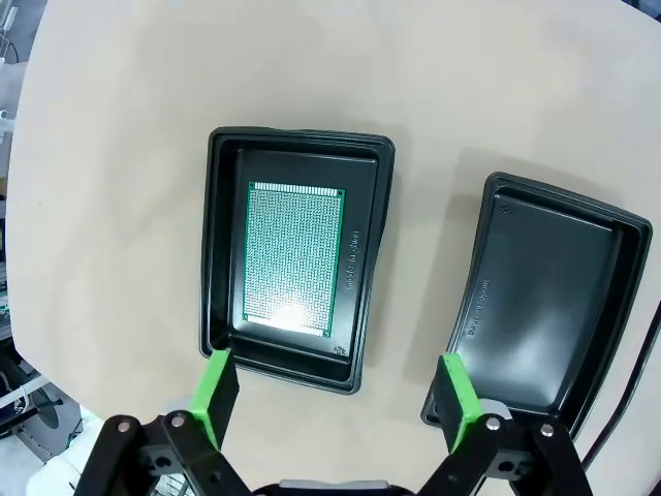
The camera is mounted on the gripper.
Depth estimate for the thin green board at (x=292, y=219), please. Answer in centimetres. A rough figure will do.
29 cm
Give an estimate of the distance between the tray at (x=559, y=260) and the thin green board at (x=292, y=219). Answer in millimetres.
210 mm
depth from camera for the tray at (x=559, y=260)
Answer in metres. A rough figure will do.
0.24 m
